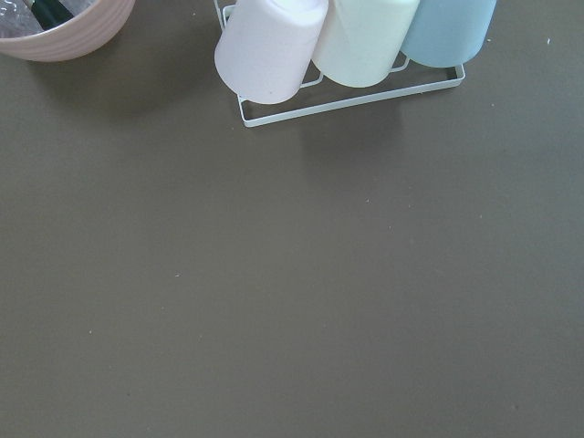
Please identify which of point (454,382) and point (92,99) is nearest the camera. point (454,382)
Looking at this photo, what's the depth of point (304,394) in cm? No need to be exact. 39
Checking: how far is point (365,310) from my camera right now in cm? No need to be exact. 40
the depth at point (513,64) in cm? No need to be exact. 44
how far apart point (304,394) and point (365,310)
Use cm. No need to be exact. 9
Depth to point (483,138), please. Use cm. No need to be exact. 43
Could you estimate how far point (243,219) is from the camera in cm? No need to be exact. 42
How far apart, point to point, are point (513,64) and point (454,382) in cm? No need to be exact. 32
